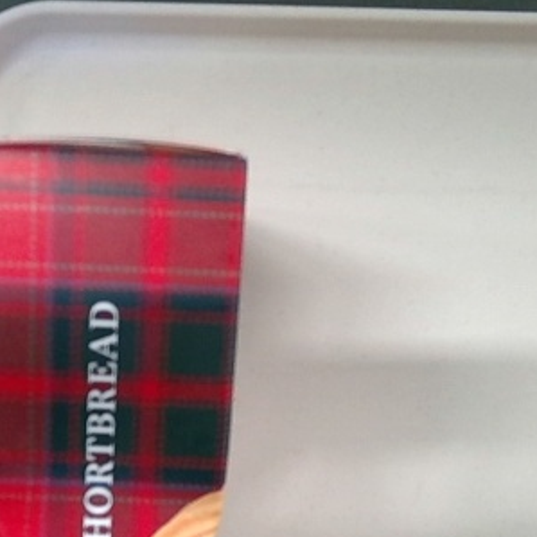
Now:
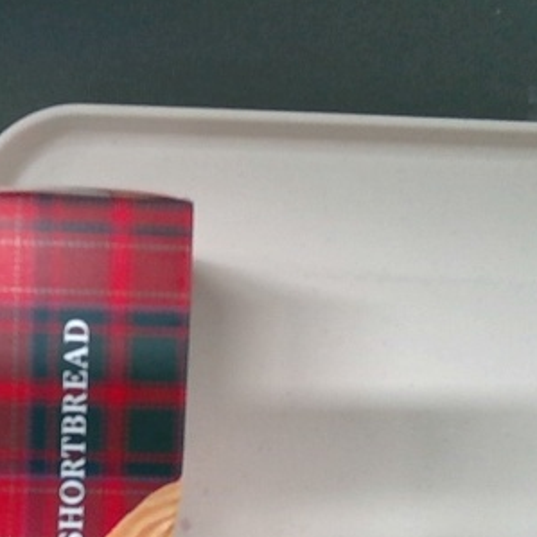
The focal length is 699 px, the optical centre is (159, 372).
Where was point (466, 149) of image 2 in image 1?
[470, 47]
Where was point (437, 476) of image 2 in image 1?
[437, 397]
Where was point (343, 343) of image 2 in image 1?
[339, 259]
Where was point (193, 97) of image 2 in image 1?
out of view
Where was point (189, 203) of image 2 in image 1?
moved
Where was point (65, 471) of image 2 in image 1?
moved
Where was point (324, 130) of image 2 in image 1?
[317, 27]
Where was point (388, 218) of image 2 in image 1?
[387, 123]
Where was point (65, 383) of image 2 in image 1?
moved
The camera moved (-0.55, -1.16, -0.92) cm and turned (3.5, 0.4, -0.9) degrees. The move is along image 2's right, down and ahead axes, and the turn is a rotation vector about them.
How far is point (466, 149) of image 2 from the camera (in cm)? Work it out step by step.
Match in image 1: (470, 47)
Lens distortion: small
Corrected for the turn = (470, 47) rotated by (-3.5, -0.4, 0.9) degrees = (461, 103)
Disparity in y = 103 − 149 = -46 px
Pixels from centre = 103 − 372 = -269 px
Depth = (focal length × move down − pixels from centre × move ahead) ÷ disparity = (699 × (-1.16) − (-269) × (-0.92)) ÷ (-46) = (-810.84 − 247.48) ÷ (-46) = -1058.32 ÷ (-46) = 23.0 cm
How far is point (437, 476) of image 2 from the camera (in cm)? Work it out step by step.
Match in image 1: (437, 397)
Lens distortion: small
Corrected for the turn = (437, 397) rotated by (-3.5, -0.4, 0.9) degrees = (432, 444)
Disparity in y = 444 − 476 = -32 px
Pixels from centre = 444 − 372 = 72 px
Depth = (focal length × move down − pixels from centre × move ahead) ÷ disparity = (699 × (-1.16) − 72 × (-0.92)) ÷ (-32) = (-810.84 − (-66.24)) ÷ (-32) = -744.6 ÷ (-32) = 23.3 cm
